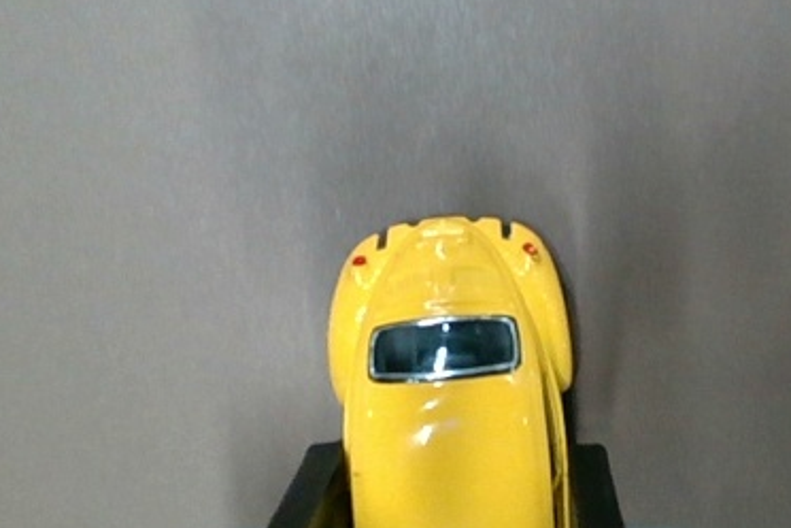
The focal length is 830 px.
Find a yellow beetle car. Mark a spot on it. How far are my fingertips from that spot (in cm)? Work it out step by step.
Where the fingertips would meet: pixel (459, 482), depth ≈ 16.4 cm
Yellow beetle car: pixel (449, 322), depth ≈ 14.8 cm
Ahead = object depth - fingertip depth = 14.8 - 16.4 = -1.6 cm
Right of the fingertips ≈ -0.1 cm
Down from the fingertips ≈ -3.5 cm
Straight-line distance = sqrt(ahead^2 + right^2 + down^2) = sqrt((-1.6)^2 + (-0.1)^2 + (-3.5)^2) = 3.8 cm
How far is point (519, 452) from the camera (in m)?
0.144
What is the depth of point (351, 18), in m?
0.170
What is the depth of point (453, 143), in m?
0.170
